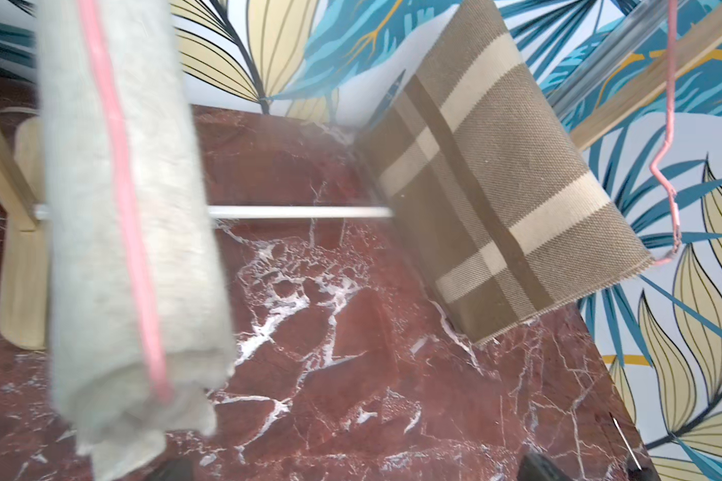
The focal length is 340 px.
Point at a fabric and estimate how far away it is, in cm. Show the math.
Location: (511, 222)
Edges: (417, 71), (561, 305)
Size in the image = √((561 - 417)² + (305 - 71)²) = 275 px
Real size ≈ 29.7 cm
Distance from the camera = focal length × real size / size in the image = 340 × 29.7 / 275 = 36.7 cm
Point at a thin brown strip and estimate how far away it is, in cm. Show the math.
Location: (416, 91)
Edges: (409, 80), (544, 307)
Size in the image = √((544 - 409)² + (307 - 80)²) = 264 px
Real size ≈ 29.6 cm
Distance from the camera = focal length × real size / size in the image = 340 × 29.6 / 264 = 38.1 cm
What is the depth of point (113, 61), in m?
0.132
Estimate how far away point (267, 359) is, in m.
0.351
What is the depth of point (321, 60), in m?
0.458
